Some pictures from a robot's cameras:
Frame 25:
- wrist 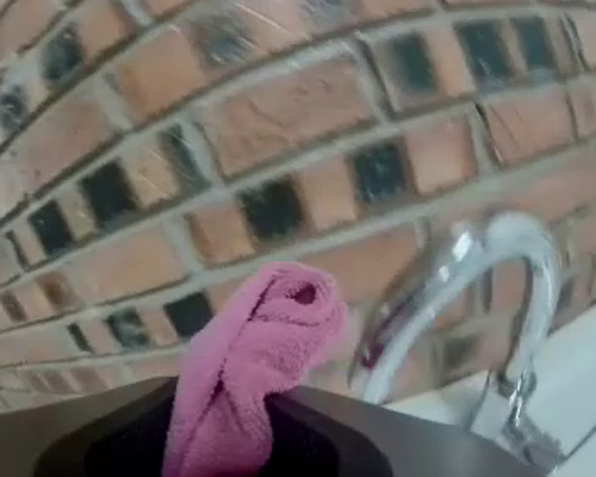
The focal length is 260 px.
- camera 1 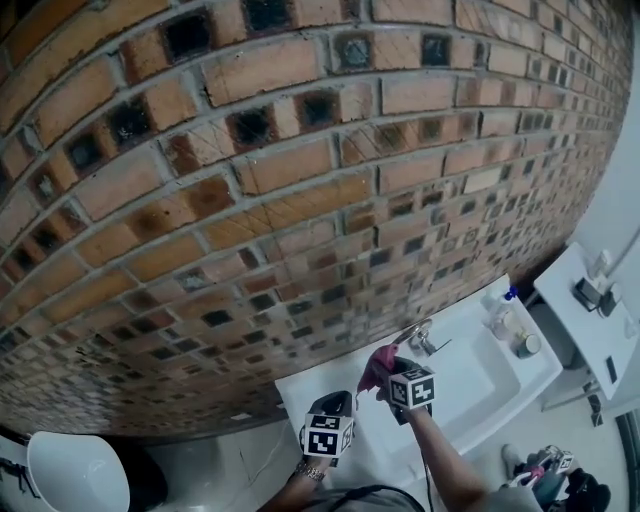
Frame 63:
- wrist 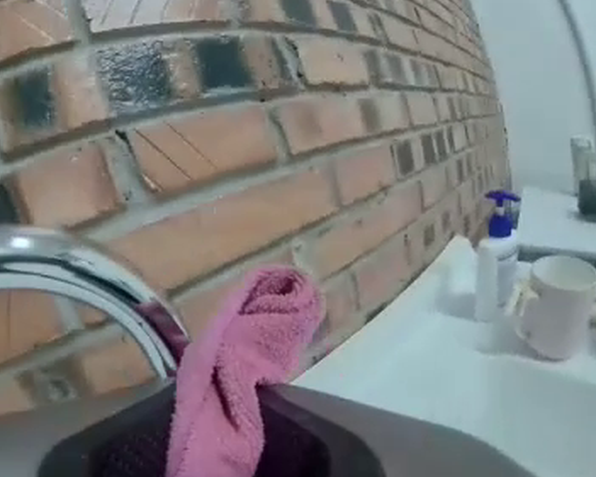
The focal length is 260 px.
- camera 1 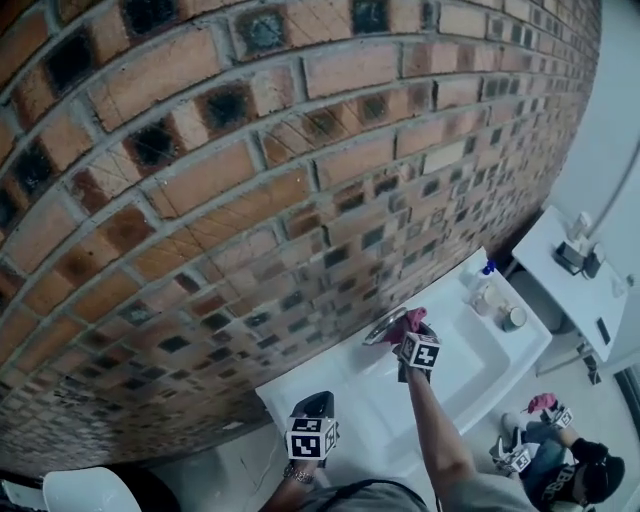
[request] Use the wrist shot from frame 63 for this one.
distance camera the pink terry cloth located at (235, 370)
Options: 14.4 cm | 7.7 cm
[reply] 7.7 cm
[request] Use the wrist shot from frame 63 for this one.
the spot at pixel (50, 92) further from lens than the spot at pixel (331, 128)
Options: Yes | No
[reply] No
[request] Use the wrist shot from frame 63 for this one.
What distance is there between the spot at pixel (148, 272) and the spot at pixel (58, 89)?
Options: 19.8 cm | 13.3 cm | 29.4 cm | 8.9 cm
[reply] 13.3 cm
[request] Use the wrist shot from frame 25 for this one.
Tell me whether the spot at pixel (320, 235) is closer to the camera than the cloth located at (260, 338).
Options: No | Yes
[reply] No
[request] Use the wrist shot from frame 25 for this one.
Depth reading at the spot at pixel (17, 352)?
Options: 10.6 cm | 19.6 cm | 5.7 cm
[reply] 19.6 cm
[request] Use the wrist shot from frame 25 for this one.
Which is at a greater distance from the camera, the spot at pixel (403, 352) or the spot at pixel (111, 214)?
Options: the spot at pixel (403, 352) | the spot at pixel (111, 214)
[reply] the spot at pixel (111, 214)
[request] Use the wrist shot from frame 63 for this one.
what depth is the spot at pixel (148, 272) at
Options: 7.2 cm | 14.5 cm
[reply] 14.5 cm
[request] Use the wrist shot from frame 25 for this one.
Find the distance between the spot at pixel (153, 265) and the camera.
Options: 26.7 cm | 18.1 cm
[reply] 18.1 cm
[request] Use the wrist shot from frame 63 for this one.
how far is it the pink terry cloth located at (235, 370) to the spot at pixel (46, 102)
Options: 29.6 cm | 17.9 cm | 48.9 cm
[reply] 17.9 cm
